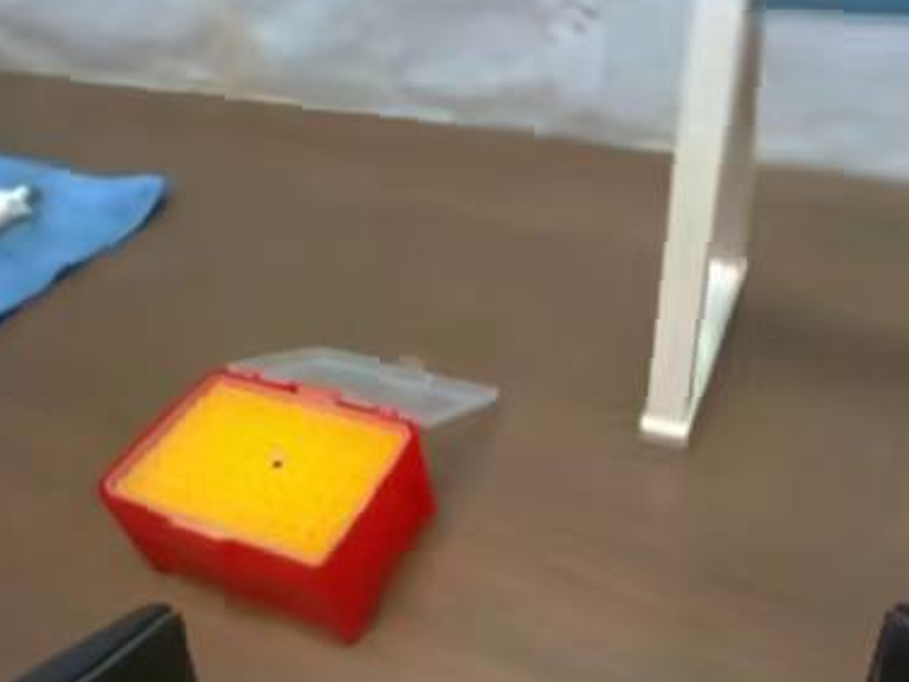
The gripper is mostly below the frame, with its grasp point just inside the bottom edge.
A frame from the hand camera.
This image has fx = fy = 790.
L/R offset to the box located at 271,494 from the tips? Roughly is fine. Answer: Looks like 12 cm to the left.
Along the gripper's pointing direction, how far is the fingertip plane from the box located at 271,494? Roughly is fine. Answer: 21 cm more.
